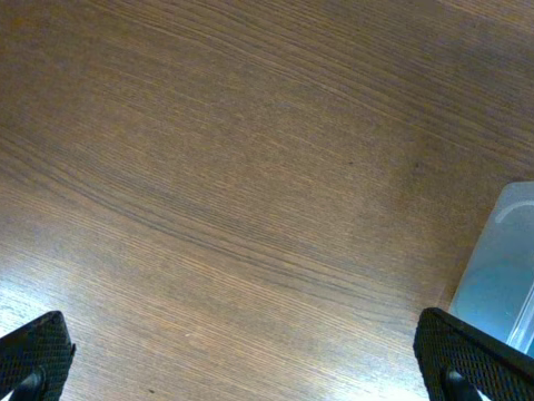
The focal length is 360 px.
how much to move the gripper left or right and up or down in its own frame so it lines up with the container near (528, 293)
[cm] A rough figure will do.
16 to the right, then 7 down
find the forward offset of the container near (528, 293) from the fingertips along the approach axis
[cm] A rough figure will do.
9
